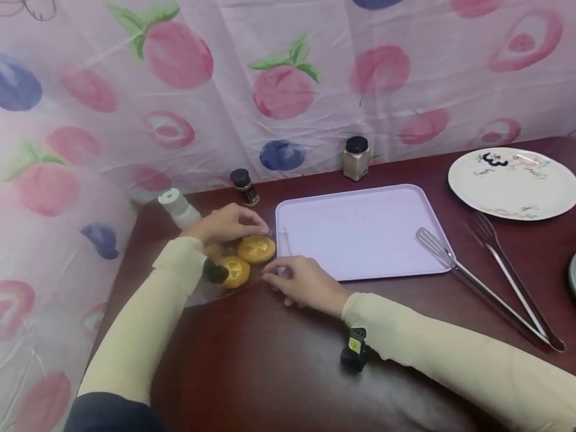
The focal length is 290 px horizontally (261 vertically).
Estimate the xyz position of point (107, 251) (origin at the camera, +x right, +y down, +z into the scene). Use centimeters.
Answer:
(-39.0, 8.6, 59.2)

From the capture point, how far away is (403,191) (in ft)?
1.932

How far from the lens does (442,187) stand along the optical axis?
0.650 m

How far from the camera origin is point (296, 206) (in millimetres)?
625

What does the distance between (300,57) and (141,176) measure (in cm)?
45.8

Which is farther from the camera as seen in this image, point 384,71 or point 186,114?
point 186,114

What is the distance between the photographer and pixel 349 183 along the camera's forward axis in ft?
2.446

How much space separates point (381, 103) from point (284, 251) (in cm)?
35.7

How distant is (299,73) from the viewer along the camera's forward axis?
47.5cm

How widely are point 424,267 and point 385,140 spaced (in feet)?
0.985

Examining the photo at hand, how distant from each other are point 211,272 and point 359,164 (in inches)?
15.38

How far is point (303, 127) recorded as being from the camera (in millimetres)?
576

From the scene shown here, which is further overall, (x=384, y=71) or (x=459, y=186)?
(x=459, y=186)

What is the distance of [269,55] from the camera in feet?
1.443

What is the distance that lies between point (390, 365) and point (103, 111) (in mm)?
680

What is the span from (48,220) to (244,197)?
0.366 m

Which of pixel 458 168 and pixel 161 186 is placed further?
pixel 161 186

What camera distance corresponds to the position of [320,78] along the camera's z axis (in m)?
0.486

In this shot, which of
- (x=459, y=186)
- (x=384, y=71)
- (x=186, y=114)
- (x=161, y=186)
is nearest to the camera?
(x=384, y=71)

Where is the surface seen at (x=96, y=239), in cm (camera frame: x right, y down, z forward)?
(-39.8, 5.4, 56.7)

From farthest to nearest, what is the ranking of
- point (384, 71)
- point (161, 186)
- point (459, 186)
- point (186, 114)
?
point (161, 186) → point (459, 186) → point (186, 114) → point (384, 71)

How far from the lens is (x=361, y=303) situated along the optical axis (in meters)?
0.374

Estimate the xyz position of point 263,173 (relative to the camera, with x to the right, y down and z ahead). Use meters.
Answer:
(-0.059, -0.113, 0.678)
